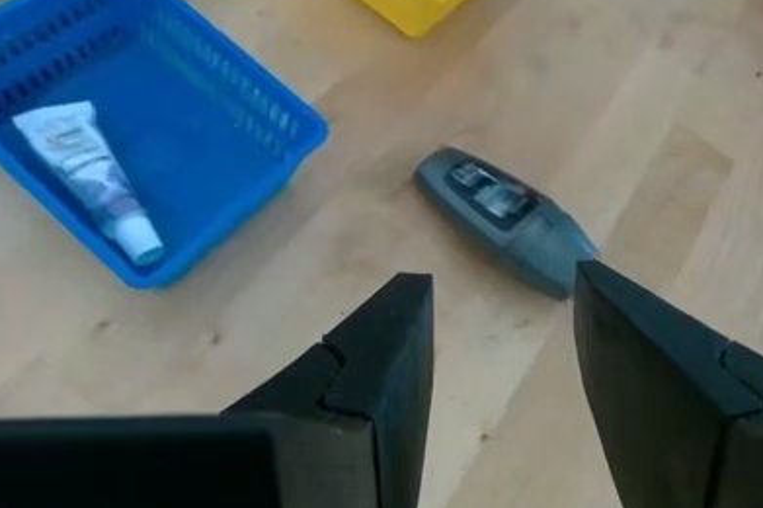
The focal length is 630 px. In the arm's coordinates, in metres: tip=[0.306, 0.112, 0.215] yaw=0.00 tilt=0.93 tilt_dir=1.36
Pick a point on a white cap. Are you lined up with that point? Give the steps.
White cap: pixel (135, 235)
Going straight down, the gripper lands at: (342, 457)
Offset right in the image ≈ -0.107 m
Offset up in the image ≈ 0.090 m
Image right, in the arm's axes = (cos(yaw), sin(yaw)) = (cos(0.00), sin(0.00)) = (1.000, 0.000)
Image up, in the arm's axes = (-sin(yaw), cos(yaw)) = (0.000, 1.000)
Move = offset right · image right + offset up · image up = -0.107 · (1.000, 0.000) + 0.090 · (0.000, 1.000) = (-0.107, 0.090) m
Target = tip + move = (0.306, 0.112) + (-0.107, 0.090) = (0.199, 0.202) m
Length of the move = √((-0.107)² + 0.090²) = 0.140 m
Lined up (within 0.02 m)? 0.140 ≥ 0.02, so no
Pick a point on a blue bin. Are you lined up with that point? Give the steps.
Blue bin: pixel (96, 40)
Going straight down, the gripper lands at: (342, 457)
Offset right in the image ≈ -0.153 m
Offset up in the image ≈ 0.201 m
Image right, in the arm's axes = (cos(yaw), sin(yaw)) = (cos(0.00), sin(0.00)) = (1.000, 0.000)
Image up, in the arm's axes = (-sin(yaw), cos(yaw)) = (0.000, 1.000)
Move = offset right · image right + offset up · image up = -0.153 · (1.000, 0.000) + 0.201 · (0.000, 1.000) = (-0.153, 0.201) m
Target = tip + move = (0.306, 0.112) + (-0.153, 0.201) = (0.153, 0.313) m
Length of the move = √((-0.153)² + 0.201²) = 0.253 m
Lined up (within 0.02 m)? 0.253 ≥ 0.02, so no
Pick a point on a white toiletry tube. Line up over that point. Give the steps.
White toiletry tube: pixel (61, 133)
Going straight down, the gripper lands at: (342, 457)
Offset right in the image ≈ -0.154 m
Offset up in the image ≈ 0.141 m
Image right, in the arm's axes = (cos(yaw), sin(yaw)) = (cos(0.00), sin(0.00)) = (1.000, 0.000)
Image up, in the arm's axes = (-sin(yaw), cos(yaw)) = (0.000, 1.000)
Move = offset right · image right + offset up · image up = -0.154 · (1.000, 0.000) + 0.141 · (0.000, 1.000) = (-0.154, 0.141) m
Target = tip + move = (0.306, 0.112) + (-0.154, 0.141) = (0.152, 0.253) m
Length of the move = √((-0.154)² + 0.141²) = 0.209 m
Lined up before the move (within 0.02 m)? 0.209 ≥ 0.02, so no
